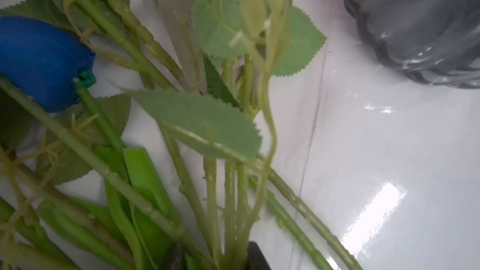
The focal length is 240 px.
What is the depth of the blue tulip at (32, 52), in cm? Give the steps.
True size ≈ 2.5 cm
Opposite edges: (10, 80), (54, 26)
Size in the image = √((54 - 10)² + (80 - 26)²) = 70 px
Depth = focal length · true size / size in the image = 240 · 2.5 / 70 = 8.6 cm
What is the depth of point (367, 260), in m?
0.113
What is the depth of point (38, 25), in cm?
9.4
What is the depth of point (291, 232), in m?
0.112
